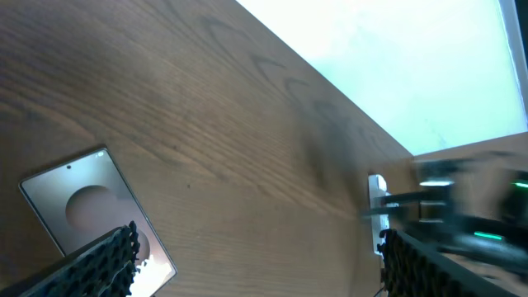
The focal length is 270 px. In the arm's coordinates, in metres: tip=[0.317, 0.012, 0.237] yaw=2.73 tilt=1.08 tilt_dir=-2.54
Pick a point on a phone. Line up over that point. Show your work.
Phone: pixel (79, 196)
Where the gripper would land: (84, 249)
Offset right in the image ≈ -0.017 m
Offset up in the image ≈ 0.047 m
Image right, in the arm's axes = (cos(yaw), sin(yaw)) = (cos(2.73), sin(2.73)) = (-0.916, 0.400)
Image up, in the arm's axes = (-sin(yaw), cos(yaw)) = (-0.400, -0.916)
Move = offset right × image right + offset up × image up = -0.017 × (-0.916, 0.400) + 0.047 × (-0.400, -0.916) = (-0.003, -0.050) m
Goal = tip + move = (0.317, 0.012) + (-0.003, -0.050) = (0.314, -0.038) m
Distance to move = √((-0.003)² + (-0.050)²) = 0.050 m
Lined up before the move (within 0.02 m)? 0.050 ≥ 0.02, so no
